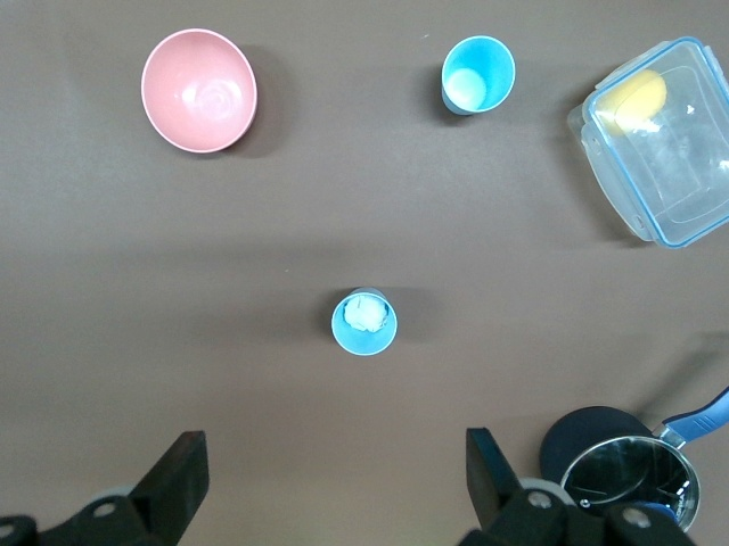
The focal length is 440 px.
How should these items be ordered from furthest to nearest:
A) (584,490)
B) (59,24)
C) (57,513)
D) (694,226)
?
(57,513) > (584,490) > (59,24) > (694,226)

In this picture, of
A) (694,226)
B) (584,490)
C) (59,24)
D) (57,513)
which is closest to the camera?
(694,226)

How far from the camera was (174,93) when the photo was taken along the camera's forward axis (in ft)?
1.71

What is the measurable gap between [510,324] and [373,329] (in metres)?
0.18

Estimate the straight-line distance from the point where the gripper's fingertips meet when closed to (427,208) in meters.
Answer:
0.43

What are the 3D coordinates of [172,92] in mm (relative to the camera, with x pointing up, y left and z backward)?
(216, 231, -519)

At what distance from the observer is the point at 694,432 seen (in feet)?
1.73

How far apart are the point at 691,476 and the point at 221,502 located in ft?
2.11

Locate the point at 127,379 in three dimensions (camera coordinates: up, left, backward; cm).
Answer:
(-14.9, 34.1, -62.1)

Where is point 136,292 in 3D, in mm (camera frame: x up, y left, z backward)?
(-25, 315, -596)

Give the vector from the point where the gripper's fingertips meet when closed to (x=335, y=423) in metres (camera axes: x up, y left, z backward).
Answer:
(-0.152, 0.034, -0.460)

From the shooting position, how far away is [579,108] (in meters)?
0.51

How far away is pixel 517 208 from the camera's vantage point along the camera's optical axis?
0.56m

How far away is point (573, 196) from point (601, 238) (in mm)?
67

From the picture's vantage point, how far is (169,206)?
0.57 m

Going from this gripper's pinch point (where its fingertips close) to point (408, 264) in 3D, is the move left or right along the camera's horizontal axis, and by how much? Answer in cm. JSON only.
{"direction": "right", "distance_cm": 6.4}

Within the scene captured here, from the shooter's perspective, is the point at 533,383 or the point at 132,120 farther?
the point at 533,383

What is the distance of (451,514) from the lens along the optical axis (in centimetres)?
64.6

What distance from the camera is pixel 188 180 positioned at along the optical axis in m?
0.56

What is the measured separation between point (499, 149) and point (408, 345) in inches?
10.97

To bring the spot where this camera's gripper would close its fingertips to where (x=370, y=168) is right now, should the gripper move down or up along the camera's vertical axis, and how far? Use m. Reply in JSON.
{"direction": "up", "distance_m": 0.193}

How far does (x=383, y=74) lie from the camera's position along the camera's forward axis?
532 mm

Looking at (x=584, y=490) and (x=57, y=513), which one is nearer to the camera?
(x=584, y=490)

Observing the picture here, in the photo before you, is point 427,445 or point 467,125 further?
point 427,445

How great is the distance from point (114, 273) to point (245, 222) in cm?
19.6

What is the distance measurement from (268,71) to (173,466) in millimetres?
515

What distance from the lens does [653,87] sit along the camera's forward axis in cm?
47.9
